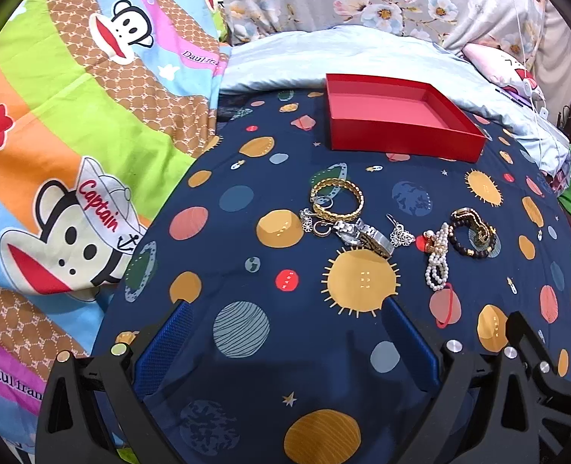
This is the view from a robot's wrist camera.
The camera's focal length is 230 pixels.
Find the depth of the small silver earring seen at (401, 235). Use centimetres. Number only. 20.9
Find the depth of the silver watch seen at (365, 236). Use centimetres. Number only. 20.0
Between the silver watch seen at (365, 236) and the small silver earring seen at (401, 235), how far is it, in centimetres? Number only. 4.3
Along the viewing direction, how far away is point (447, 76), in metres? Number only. 0.474
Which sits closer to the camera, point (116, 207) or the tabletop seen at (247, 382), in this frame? tabletop seen at (247, 382)
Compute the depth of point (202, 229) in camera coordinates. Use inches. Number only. 9.4
